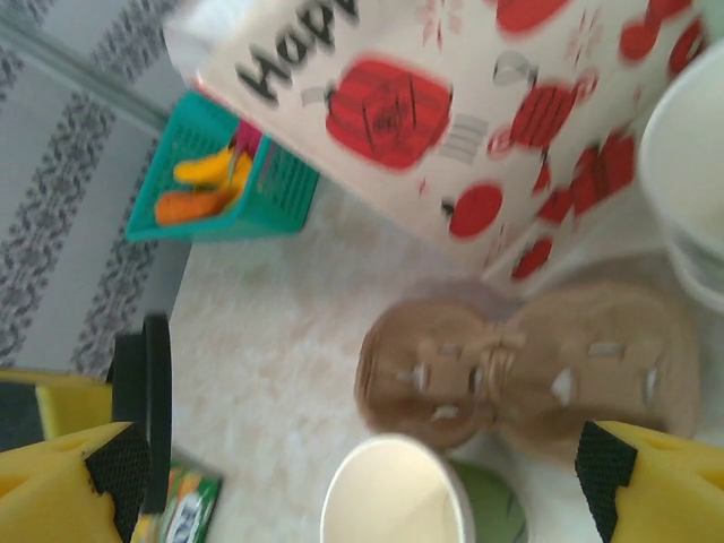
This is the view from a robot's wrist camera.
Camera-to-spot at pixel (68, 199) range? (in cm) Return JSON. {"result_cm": 68.0}
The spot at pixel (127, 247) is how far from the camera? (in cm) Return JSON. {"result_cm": 73.8}
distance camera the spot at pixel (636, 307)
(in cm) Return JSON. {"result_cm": 23.7}
